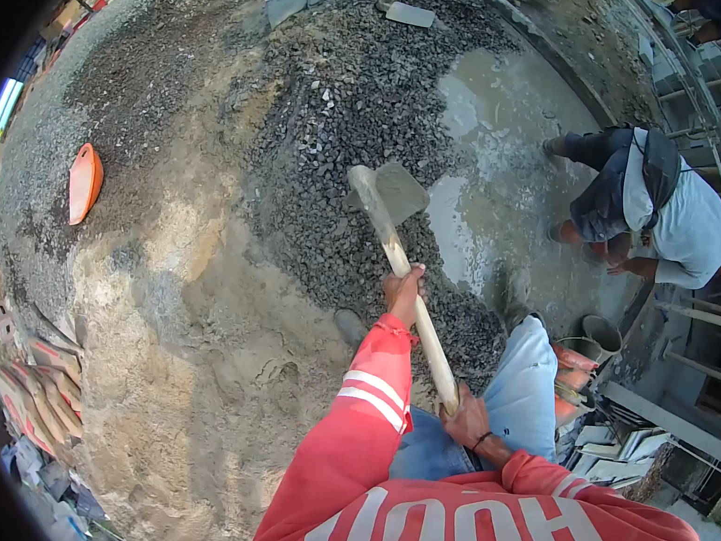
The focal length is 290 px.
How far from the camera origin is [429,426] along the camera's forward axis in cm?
56.0

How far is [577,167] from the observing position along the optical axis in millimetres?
1173

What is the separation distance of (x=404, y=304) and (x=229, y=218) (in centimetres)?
110.3

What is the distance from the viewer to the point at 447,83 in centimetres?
108.9

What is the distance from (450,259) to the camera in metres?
1.14

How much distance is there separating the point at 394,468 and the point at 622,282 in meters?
1.87

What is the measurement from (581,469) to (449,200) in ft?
8.53

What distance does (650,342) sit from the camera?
1.62m

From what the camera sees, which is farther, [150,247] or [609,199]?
[150,247]

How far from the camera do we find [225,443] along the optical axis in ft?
3.80

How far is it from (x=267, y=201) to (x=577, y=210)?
129.0 centimetres

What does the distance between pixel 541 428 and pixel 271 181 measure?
1246 millimetres

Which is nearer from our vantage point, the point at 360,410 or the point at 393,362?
the point at 360,410

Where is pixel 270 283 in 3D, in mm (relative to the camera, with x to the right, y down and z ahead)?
(-407, 57, 1244)

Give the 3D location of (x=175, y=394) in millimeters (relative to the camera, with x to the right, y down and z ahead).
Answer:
(-984, 618, 1157)

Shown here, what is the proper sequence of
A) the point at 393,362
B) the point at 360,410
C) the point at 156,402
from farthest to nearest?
the point at 156,402 > the point at 393,362 > the point at 360,410

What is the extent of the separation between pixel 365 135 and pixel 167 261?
1094 mm

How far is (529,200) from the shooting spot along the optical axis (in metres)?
1.16

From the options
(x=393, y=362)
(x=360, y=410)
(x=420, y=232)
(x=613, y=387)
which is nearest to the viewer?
(x=360, y=410)

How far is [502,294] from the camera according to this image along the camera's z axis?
1.17 m

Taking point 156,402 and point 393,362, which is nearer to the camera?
point 393,362

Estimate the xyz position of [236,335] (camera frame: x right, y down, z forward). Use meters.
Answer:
(-0.524, 0.264, 1.097)

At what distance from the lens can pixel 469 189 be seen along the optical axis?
1.14 metres
